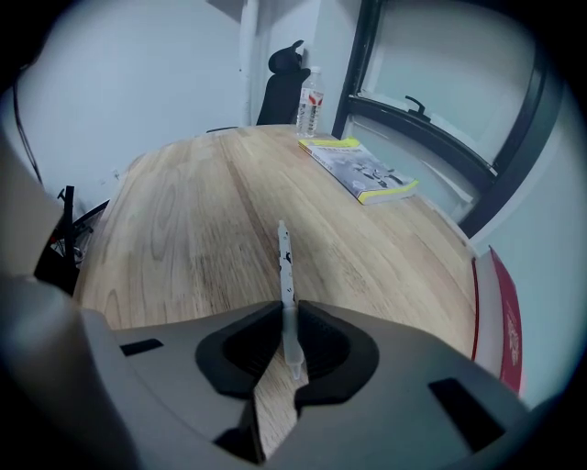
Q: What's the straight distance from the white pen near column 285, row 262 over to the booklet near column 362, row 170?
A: 0.262m
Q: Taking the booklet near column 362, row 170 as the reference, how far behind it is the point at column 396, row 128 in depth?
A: 0.228m
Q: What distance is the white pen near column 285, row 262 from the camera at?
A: 0.130m
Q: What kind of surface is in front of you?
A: It is a light wooden tabletop.
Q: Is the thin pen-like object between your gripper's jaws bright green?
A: No, the thin object between my jaws is white with dark markings.
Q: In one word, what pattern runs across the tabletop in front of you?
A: Woodgrain
